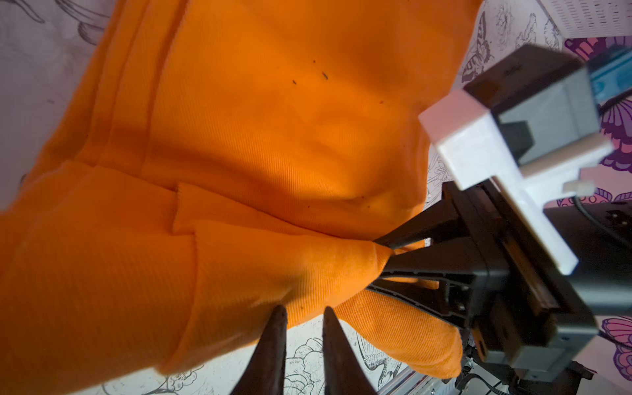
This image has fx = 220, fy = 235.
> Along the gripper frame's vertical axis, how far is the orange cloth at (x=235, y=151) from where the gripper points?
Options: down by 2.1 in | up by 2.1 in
up by 2.1 in
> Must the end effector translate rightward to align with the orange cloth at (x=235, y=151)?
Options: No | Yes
No
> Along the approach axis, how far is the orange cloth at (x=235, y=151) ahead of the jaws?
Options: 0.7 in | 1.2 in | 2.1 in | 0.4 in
2.1 in
